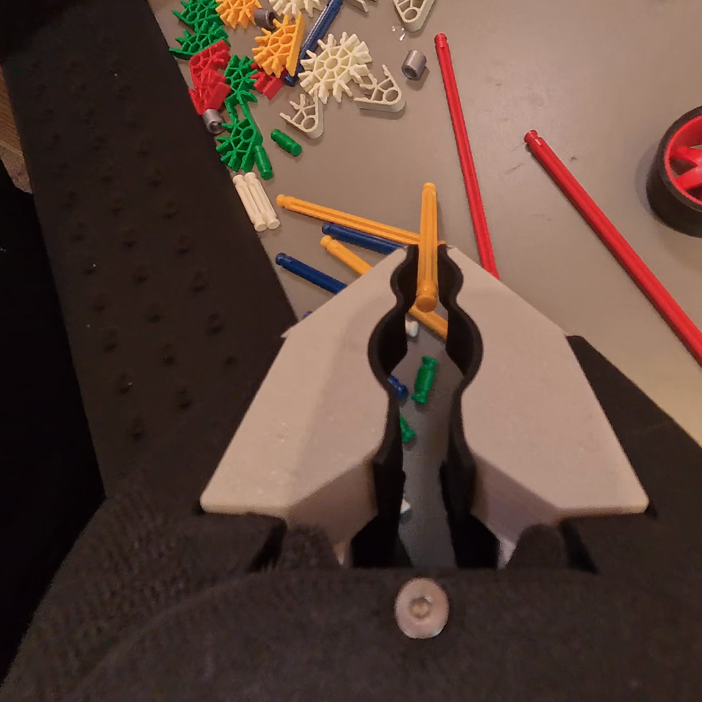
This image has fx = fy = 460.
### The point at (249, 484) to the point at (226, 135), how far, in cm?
22.4

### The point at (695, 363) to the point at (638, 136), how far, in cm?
9.1

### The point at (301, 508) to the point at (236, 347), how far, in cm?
13.3

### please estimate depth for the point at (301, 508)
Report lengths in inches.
2.7

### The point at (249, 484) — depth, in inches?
2.9

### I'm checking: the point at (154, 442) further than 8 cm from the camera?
Yep.

